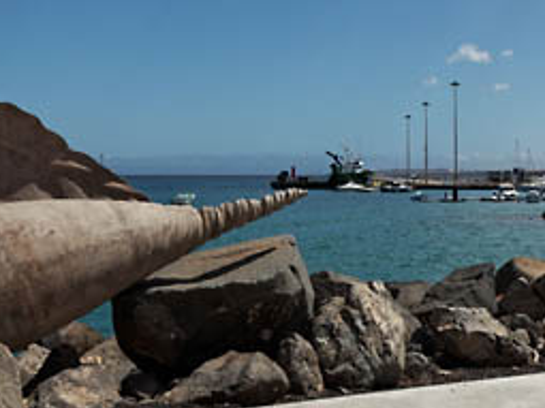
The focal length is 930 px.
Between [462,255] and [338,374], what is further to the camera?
[462,255]

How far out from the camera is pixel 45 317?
20.9 feet

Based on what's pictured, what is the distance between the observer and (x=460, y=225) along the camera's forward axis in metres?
54.2

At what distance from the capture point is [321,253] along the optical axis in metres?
32.8

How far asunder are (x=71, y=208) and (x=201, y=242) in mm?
1170

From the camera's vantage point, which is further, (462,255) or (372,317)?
(462,255)

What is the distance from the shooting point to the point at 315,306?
766 centimetres

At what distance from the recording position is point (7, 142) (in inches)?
290

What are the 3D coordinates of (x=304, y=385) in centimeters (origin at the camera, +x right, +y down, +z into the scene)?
(22, 125, 651)

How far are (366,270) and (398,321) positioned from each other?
69.6 feet

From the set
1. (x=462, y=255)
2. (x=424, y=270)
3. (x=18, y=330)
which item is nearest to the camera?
(x=18, y=330)

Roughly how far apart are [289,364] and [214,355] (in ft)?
1.99

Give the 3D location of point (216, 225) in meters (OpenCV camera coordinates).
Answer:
(-0.44, 0.17, 7.35)

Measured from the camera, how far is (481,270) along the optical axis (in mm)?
10936

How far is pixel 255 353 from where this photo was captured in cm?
663

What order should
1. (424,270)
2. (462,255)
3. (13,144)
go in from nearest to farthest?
(13,144), (424,270), (462,255)

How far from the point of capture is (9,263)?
616cm

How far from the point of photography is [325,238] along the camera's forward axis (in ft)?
135

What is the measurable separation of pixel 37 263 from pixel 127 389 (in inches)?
45.3

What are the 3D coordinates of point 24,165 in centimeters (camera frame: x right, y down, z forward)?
(-197, -31, 742)

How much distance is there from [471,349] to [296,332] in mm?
1478

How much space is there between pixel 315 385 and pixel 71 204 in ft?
7.06
